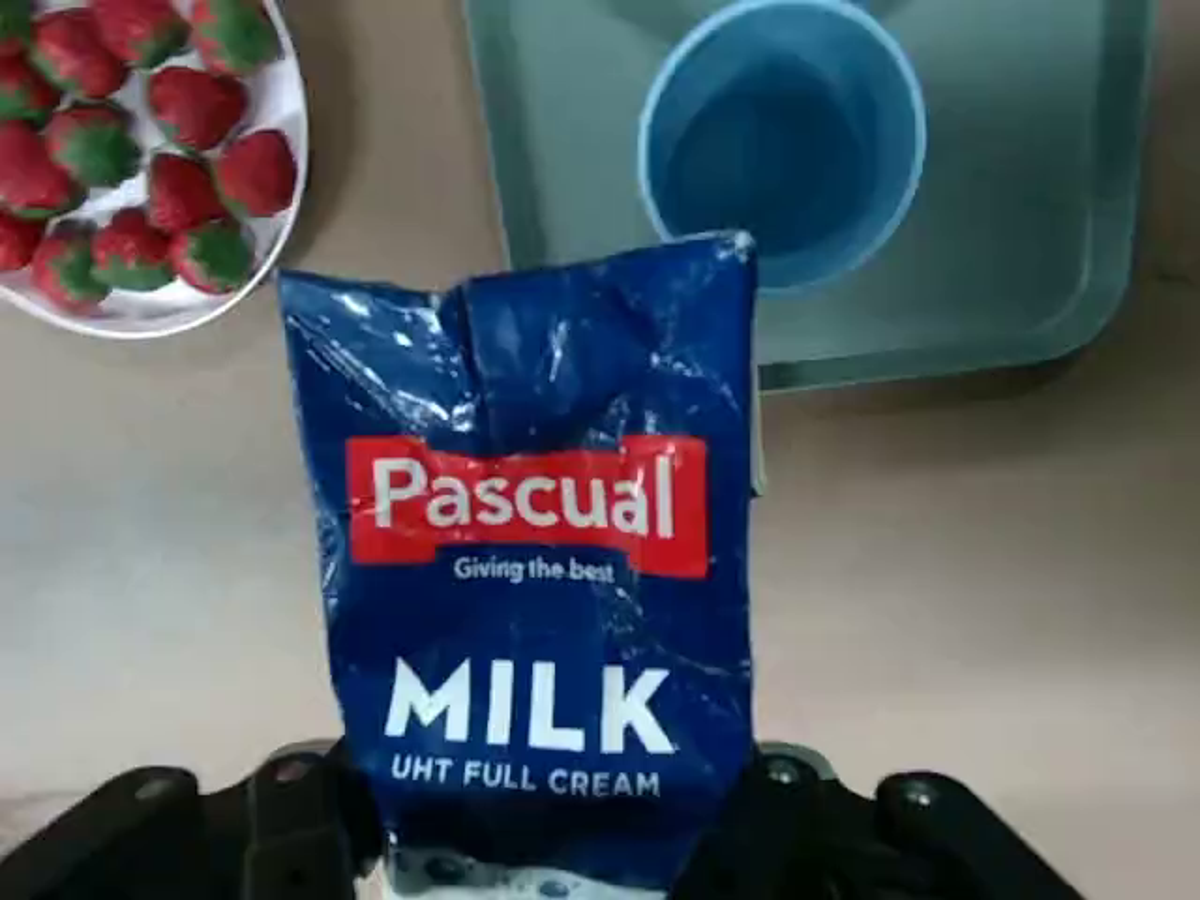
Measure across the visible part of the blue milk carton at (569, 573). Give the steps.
Real size ~ 6.1 cm
Opposite edges: (322, 595), (746, 558)
Size in pixels = sqrt((746 - 322)**2 + (595 - 558)**2) = 426 px
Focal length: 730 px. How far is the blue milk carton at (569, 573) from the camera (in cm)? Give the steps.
Distance from the camera = focal length * real size / size in pixels = 730 * 6.1 / 426 = 10.5 cm
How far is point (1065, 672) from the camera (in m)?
0.368
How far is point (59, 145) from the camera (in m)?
0.295
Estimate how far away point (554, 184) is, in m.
0.306
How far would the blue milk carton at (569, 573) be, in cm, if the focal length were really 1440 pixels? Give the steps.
Distance from the camera = focal length * real size / size in pixels = 1440 * 6.1 / 426 = 20.6 cm
